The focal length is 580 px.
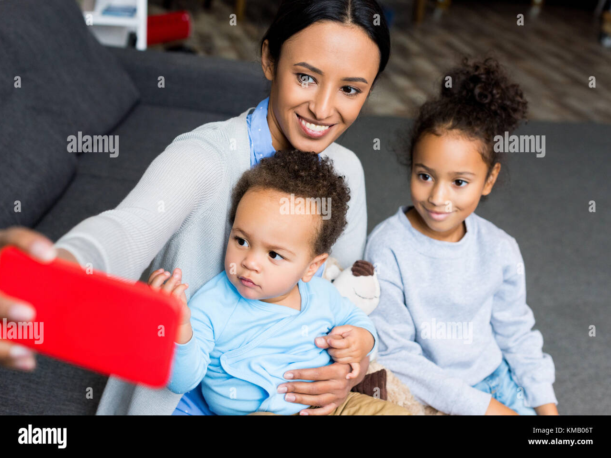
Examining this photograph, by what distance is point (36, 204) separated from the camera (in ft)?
5.00

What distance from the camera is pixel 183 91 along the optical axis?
221cm

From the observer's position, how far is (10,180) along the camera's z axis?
145 centimetres

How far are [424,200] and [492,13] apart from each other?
6.97 m

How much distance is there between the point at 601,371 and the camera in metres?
1.86

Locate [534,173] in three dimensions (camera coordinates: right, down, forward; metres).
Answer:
(1.28, -0.31, 3.24)

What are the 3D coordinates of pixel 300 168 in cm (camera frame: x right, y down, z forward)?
(-1, -10, 96)

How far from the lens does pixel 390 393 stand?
1148mm

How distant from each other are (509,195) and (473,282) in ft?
5.95

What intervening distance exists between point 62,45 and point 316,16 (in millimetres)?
1366

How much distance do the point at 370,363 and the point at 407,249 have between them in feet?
0.89

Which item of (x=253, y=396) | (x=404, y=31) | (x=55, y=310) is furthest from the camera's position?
(x=404, y=31)

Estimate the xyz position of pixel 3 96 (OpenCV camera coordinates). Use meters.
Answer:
(-0.81, -0.35, 1.56)

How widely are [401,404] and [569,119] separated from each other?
371cm

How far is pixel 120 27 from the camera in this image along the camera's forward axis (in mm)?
3264

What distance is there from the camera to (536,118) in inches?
163

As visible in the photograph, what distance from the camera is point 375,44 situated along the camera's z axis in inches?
37.0

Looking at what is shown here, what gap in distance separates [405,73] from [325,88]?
4.11 metres

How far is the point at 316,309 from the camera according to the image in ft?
3.31

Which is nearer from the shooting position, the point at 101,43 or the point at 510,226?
the point at 101,43

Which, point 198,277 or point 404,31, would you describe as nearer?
point 198,277

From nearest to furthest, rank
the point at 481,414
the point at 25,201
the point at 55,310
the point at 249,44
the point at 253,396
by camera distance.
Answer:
the point at 55,310 < the point at 253,396 < the point at 481,414 < the point at 25,201 < the point at 249,44

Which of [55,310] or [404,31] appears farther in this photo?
[404,31]
